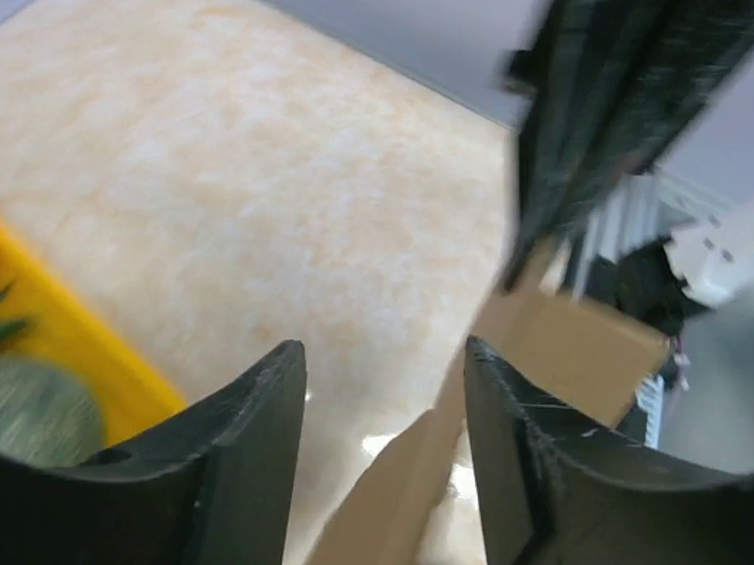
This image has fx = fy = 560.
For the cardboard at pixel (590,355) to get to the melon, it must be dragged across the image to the left.
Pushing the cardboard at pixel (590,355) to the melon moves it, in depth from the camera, farther
